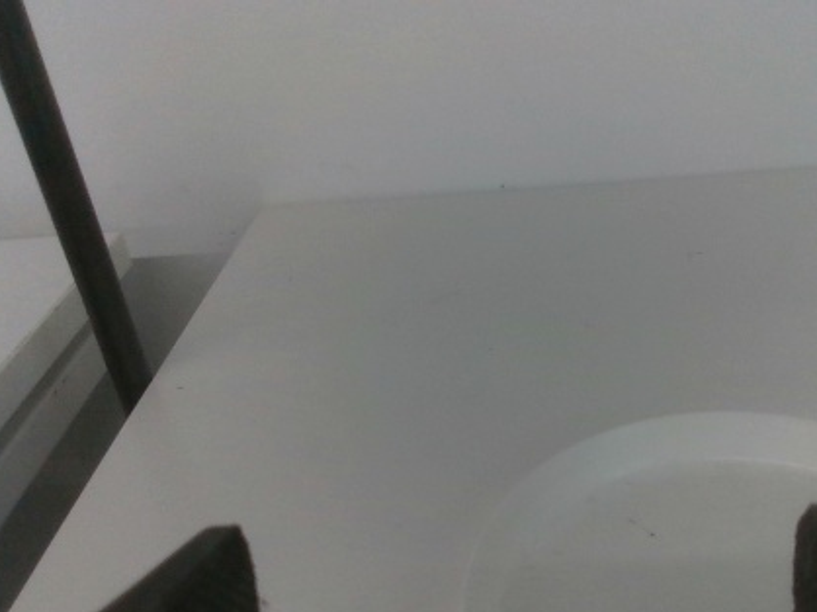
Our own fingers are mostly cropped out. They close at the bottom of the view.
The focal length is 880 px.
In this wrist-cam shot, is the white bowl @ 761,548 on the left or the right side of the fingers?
Right, that's it.

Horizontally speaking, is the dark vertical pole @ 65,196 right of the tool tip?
No

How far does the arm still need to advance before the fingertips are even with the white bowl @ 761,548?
I'd say 16.8 cm.

